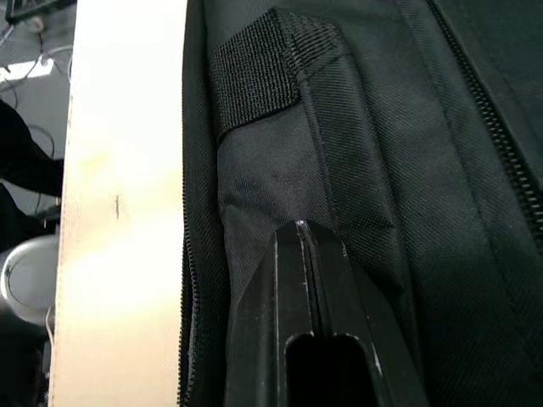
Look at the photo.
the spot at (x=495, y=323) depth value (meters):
0.075
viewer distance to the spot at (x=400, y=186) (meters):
0.092
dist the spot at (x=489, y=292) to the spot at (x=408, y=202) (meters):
0.028
